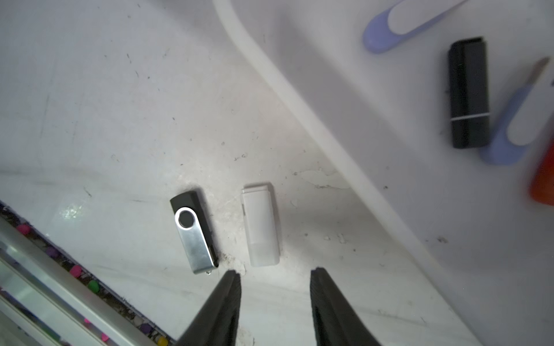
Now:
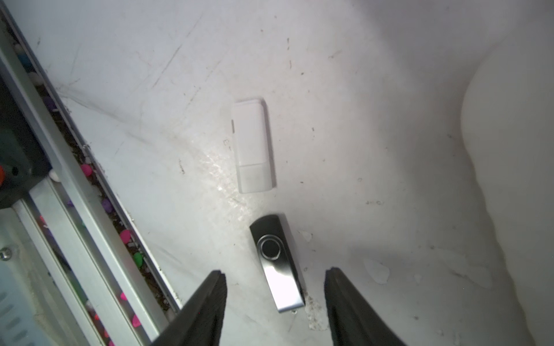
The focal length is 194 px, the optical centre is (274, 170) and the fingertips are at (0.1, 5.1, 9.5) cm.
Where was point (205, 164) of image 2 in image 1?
[105, 182]
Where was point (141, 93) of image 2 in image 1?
[33, 146]
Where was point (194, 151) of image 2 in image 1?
[92, 175]
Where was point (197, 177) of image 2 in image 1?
[103, 195]
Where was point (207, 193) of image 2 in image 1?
[115, 204]
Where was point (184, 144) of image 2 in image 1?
[82, 173]
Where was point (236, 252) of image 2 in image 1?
[155, 242]
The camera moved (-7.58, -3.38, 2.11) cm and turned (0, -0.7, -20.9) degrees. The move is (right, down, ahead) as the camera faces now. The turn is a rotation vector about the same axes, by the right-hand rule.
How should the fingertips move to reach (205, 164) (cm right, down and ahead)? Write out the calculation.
In image 1: (105, 182)
Lens distortion: small
Corrected for the turn = (105, 182) rotated by (0, 0.7, 20.9) degrees = (116, 122)
Shift in x = 116 - 205 = -89 px
Pixels from centre = 116 - 274 = -158 px
Depth = (focal length × move right - pixels from centre × move ahead) / shift = (194 × (-7.58) - (-158) × 2.11) / (-89) = (-1470.52 - (-333.38)) / (-89) = -1137.14 / (-89) = 12.8 cm
Right of the camera = (x - centre x) × depth / focal length = (205 - 274) × 12.8 / 194 = -4.6 cm
Down from the camera = (y - centre y) × depth / focal length = (164 - 170) × 12.8 / 194 = -0.4 cm
From the fingertips = (right, down, depth) - fingertips = (-4.6, -0.4, 12.8) - (0.1, 5.1, 9.5) = (-4.7, -5.5, 3.3) cm
Between the fingers? no
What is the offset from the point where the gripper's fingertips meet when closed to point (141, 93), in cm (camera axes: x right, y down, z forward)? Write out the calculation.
In image 1: (33, 146)
Lens distortion: small
Corrected for the turn = (33, 146) rotated by (0, 0.7, 20.9) degrees = (63, 64)
Shift in x = 63 - 141 = -78 px
Pixels from centre = 63 - 274 = -211 px
Depth = (focal length × move right - pixels from centre × move ahead) / shift = (194 × (-7.58) - (-211) × 2.11) / (-78) = (-1470.52 - (-445.21)) / (-78) = -1025.31 / (-78) = 13.1 cm
Right of the camera ≈ -8.9 cm
Down from the camera ≈ -4.8 cm
From the fingertips = (right, down, depth) - fingertips = (-8.9, -4.8, 13.1) - (0.1, 5.1, 9.5) = (-9.0, -9.9, 3.6) cm
Between the fingers? no
